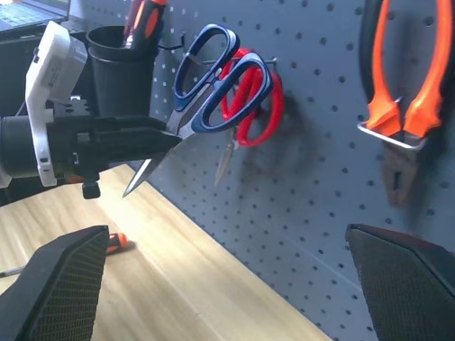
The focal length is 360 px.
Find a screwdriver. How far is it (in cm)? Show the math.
Position in the image: (150, 13)
Opposite edges: (136, 15), (159, 25)
Span in the image = sqrt((159 - 136)**2 + (25 - 15)**2) = 25 px
Actual span ~ 2.4 cm
Depth = focal length * actual span / span in the image = 360 * 2.4 / 25 = 34.6 cm
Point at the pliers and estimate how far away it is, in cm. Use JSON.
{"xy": [404, 142], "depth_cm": 24.3}
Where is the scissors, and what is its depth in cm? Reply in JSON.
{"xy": [194, 105], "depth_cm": 30.4}
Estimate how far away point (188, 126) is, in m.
0.303
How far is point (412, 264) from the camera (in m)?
0.074
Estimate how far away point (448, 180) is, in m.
0.233
